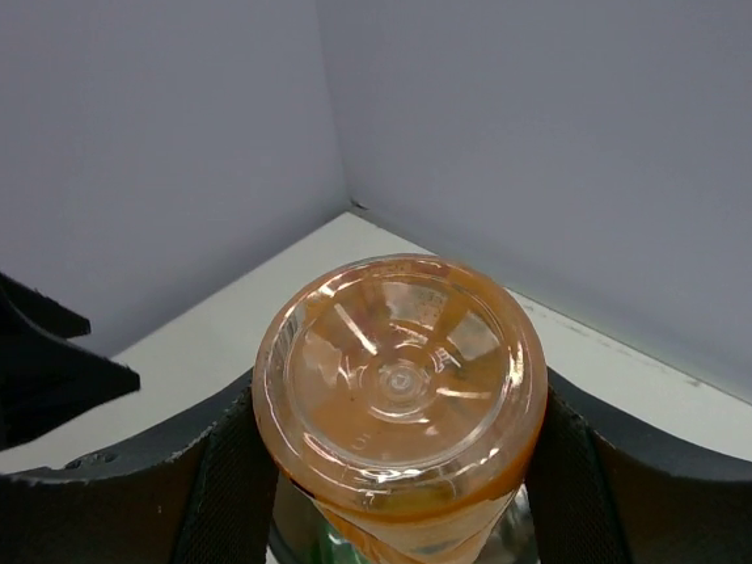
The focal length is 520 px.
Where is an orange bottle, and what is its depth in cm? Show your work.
Location: (401, 383)
Edge pixels: (313, 499), (513, 299)
Span in pixels = √((513 − 313)² + (499 − 299)²) = 283 px
True span ≈ 5.7 cm
Distance = focal length × true span ÷ span in pixels = 520 × 5.7 ÷ 283 = 10.5 cm
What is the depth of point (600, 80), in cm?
56.6
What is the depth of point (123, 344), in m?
0.817
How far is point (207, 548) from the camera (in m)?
0.082
